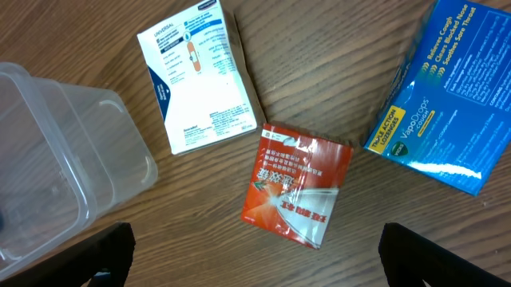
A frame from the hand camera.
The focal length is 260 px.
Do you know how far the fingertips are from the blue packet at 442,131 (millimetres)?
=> About 152 mm.
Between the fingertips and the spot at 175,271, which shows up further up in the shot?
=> The fingertips.
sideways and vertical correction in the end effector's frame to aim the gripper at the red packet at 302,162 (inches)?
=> Right 1.5 in, down 1.0 in.
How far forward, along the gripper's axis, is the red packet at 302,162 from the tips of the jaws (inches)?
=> About 4.2 in.
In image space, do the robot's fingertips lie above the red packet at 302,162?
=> No.
